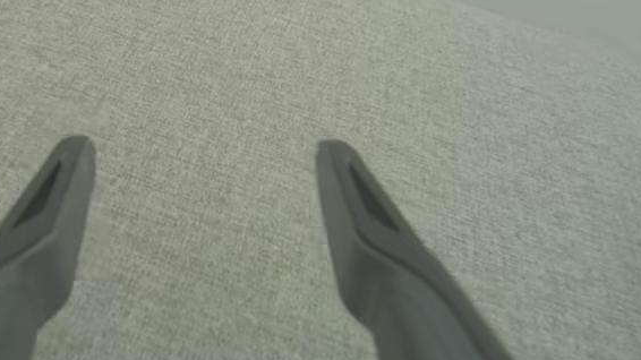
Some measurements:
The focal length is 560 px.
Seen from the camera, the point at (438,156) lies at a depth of 8in.
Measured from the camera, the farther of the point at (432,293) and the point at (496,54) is the point at (496,54).
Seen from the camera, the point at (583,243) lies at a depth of 8in.
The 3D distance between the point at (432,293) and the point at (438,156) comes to 5in.
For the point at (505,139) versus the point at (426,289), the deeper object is the point at (505,139).
